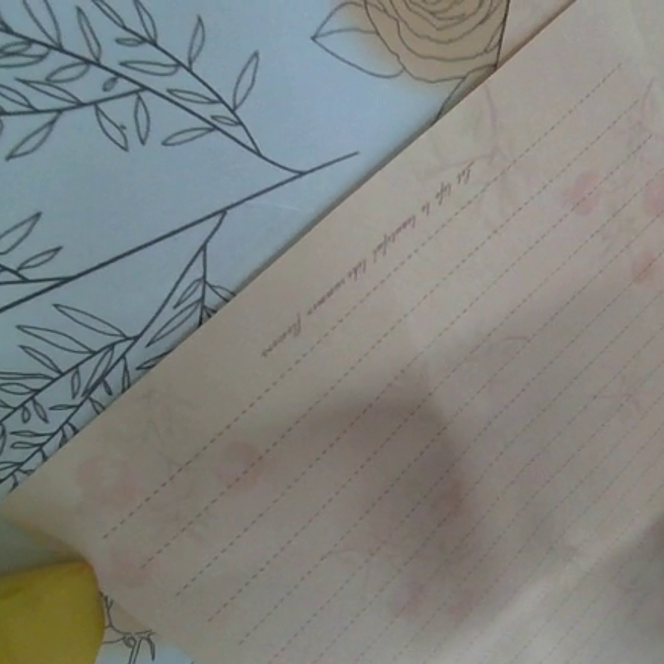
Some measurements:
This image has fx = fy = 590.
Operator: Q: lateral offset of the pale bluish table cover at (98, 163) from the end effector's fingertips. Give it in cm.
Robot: 3.9 centimeters left
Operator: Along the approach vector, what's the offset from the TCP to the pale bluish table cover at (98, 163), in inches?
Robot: 0.6 inches
